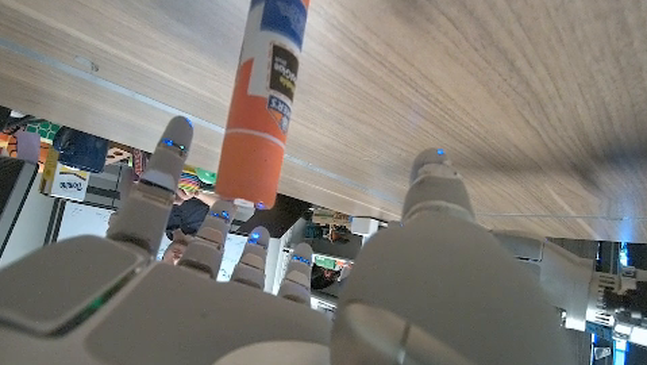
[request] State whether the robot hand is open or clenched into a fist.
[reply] Open, with fingers extended
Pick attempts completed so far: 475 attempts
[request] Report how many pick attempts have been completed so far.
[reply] So far, 475 pick attempts have been completed.
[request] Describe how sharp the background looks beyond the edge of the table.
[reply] The background is somewhat soft and grainy, so its finer details are hard to make out.
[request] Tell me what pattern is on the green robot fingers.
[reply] The robot fingers are grey rather than green, and they are plain apart from small blue lights near the tips.
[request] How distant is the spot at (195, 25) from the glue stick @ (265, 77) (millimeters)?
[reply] Close to 106 mm.
